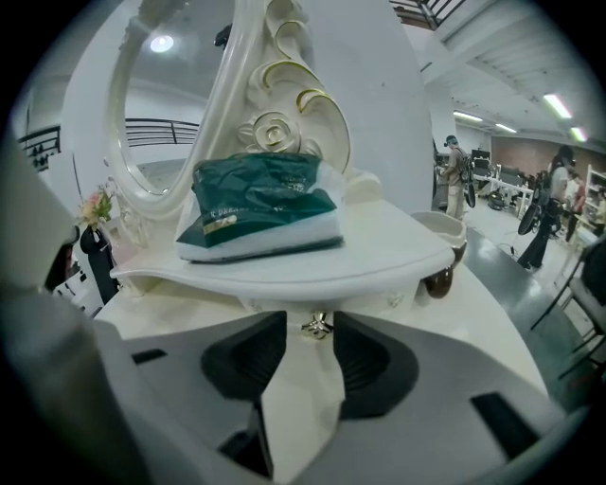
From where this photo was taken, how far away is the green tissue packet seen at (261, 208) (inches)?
4

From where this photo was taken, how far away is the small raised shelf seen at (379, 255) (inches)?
3

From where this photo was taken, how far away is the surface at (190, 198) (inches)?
5

